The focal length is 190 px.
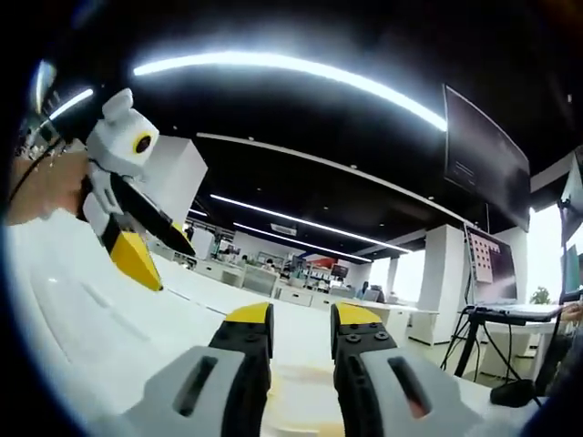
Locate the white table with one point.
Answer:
[90,319]

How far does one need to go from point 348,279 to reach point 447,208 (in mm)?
3125

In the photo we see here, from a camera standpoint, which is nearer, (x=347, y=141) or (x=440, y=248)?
(x=347, y=141)

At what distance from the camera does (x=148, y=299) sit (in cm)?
30.7

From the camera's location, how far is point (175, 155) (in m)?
2.65

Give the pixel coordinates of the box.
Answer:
(301, 405)

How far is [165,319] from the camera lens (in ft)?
0.86

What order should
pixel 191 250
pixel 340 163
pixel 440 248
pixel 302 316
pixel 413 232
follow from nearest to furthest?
pixel 191 250
pixel 302 316
pixel 340 163
pixel 440 248
pixel 413 232

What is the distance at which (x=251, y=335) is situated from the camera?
0.07 meters

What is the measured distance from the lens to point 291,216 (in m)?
4.91

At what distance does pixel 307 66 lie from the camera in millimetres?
1320

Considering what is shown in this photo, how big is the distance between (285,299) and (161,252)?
2.06 meters

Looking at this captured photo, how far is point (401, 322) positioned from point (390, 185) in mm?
2163

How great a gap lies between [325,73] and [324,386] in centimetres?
197.0

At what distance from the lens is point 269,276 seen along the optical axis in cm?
216.3

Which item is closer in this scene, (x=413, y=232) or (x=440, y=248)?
(x=440, y=248)

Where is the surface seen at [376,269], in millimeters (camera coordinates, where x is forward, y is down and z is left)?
(5071, 1373, -2113)

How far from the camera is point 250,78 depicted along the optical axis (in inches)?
69.44

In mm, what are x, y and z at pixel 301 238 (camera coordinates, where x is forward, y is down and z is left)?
(4972, 425, 29)
